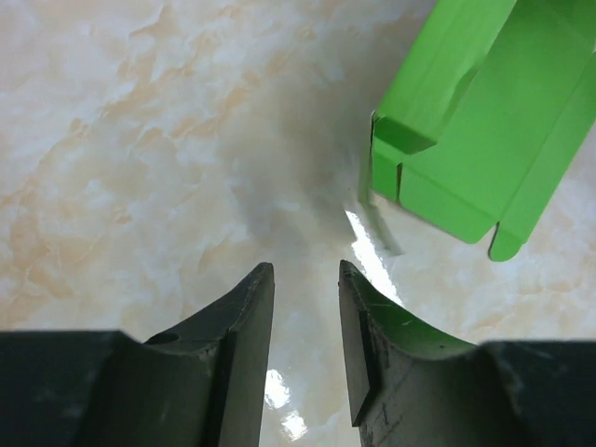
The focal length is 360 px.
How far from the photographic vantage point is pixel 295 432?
19.0 cm

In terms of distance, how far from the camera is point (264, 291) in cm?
11.1

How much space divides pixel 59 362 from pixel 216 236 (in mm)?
161

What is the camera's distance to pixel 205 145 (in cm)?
19.6

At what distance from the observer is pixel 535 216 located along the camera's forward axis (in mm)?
236

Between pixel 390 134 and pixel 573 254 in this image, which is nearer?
pixel 390 134

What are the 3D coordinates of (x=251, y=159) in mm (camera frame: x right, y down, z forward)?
(-28, -35, 201)

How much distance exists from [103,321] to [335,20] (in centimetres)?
21.3

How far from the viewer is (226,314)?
9.1 centimetres

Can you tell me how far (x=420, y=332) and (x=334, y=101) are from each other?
16.8 centimetres

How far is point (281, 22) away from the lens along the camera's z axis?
0.21 m

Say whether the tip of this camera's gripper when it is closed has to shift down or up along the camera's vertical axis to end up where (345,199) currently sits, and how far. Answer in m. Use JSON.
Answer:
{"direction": "up", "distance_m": 0.033}

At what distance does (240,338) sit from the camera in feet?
0.25

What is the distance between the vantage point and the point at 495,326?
22.3cm

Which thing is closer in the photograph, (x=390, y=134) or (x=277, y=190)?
(x=390, y=134)

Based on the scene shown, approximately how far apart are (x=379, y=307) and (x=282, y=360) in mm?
114

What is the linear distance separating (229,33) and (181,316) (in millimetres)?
158

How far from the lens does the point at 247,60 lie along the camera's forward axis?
0.21 m

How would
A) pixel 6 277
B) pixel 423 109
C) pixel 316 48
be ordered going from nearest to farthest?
pixel 423 109 → pixel 6 277 → pixel 316 48

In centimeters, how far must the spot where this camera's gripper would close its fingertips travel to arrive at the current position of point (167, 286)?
7.9

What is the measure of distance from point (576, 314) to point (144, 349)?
284 mm

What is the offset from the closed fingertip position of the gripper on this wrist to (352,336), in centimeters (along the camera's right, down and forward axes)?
(1.2, 1.1, -5.3)

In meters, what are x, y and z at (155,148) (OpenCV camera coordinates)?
(-0.077, -0.040, 0.190)

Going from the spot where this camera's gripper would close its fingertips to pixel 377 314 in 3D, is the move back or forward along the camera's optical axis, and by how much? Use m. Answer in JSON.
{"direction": "back", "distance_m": 0.059}

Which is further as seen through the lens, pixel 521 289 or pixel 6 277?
pixel 521 289

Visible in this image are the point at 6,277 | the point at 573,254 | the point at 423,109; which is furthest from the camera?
the point at 573,254

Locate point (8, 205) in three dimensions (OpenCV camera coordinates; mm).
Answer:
(-141, -9, 172)
